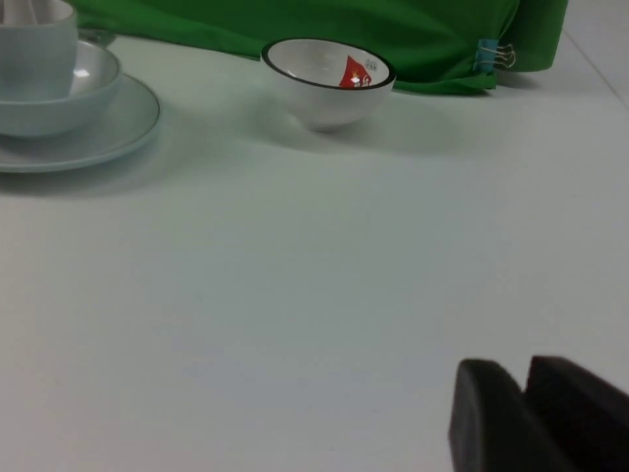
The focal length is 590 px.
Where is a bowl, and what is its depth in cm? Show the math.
Position in the image: (329, 99)
Opposite edges: (265, 76), (387, 95)
Span in the image = √((387 - 265)² + (95 - 76)²) = 123 px
Real span ≈ 9.9 cm
Distance from the camera = focal length × real span / span in the image = 590 × 9.9 / 123 = 47.5 cm
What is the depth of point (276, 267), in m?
0.364
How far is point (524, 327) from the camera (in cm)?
35.0
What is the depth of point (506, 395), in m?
0.095
